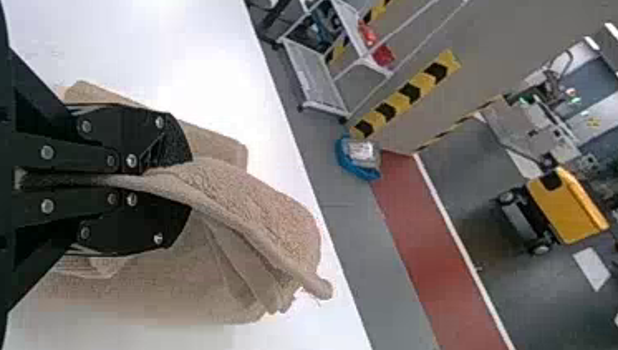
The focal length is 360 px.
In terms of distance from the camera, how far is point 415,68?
2.110 meters

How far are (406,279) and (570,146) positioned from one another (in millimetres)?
7488

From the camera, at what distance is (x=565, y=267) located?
4468 millimetres

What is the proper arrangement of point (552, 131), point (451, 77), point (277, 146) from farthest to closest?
point (552, 131) → point (451, 77) → point (277, 146)

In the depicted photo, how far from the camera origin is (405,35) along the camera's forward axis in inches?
86.03

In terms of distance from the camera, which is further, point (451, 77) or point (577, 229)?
point (577, 229)

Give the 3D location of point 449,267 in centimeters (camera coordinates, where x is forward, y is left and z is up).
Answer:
(239.6, -94.8, -62.6)

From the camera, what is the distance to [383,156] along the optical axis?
102.98 inches

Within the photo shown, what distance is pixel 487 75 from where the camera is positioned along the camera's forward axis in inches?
86.03

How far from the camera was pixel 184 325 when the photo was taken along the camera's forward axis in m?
0.286

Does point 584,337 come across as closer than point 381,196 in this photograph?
No

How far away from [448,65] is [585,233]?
272.7cm

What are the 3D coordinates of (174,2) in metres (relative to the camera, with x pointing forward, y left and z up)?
(0.508, 0.189, 0.243)

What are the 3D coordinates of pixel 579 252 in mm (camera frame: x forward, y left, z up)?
(5428, -4171, -1204)

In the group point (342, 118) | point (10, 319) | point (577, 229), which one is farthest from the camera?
point (577, 229)

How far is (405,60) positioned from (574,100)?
9255 millimetres

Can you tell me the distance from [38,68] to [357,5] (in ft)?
8.073

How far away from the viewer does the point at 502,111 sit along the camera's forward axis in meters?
5.771

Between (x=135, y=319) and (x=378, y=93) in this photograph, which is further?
(x=378, y=93)

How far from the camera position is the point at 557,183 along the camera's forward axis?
361.0cm

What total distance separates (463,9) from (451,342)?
1822 mm

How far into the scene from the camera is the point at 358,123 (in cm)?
238.1

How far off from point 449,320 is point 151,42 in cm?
214.9
